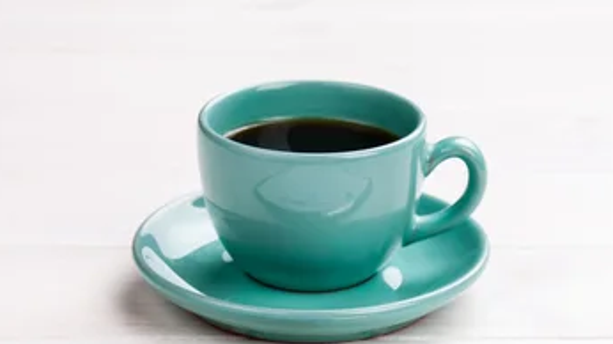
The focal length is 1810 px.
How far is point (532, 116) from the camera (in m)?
0.945
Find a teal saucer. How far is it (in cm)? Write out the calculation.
Location: (289, 312)
Edges: (140, 270), (466, 288)
Span in pixels = sqrt((466 - 140)**2 + (288 - 270)**2) = 326 px
True span ~ 12.7 cm
Depth = focal length * true span / span in pixels = 1810 * 12.7 / 326 = 70.5 cm
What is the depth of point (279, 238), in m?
0.684
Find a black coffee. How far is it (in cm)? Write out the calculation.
Location: (312, 135)
Edges: (229, 135), (397, 137)
Span in pixels = sqrt((397 - 229)**2 + (137 - 135)**2) = 168 px
True span ~ 6.7 cm
Depth = focal length * true span / span in pixels = 1810 * 6.7 / 168 = 72.2 cm
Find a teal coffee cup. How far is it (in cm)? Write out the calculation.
Location: (323, 181)
Edges: (202, 174), (486, 185)
Span in pixels = sqrt((486 - 202)**2 + (185 - 174)**2) = 284 px
True span ~ 10.8 cm
Depth = focal length * true span / span in pixels = 1810 * 10.8 / 284 = 68.8 cm
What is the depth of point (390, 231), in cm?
69.4
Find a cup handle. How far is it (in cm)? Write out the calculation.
Location: (466, 197)
Edges: (426, 238), (470, 140)
Span in pixels = sqrt((470 - 426)**2 + (238 - 140)**2) = 107 px
True span ~ 4.2 cm
Depth = focal length * true span / span in pixels = 1810 * 4.2 / 107 = 71.0 cm
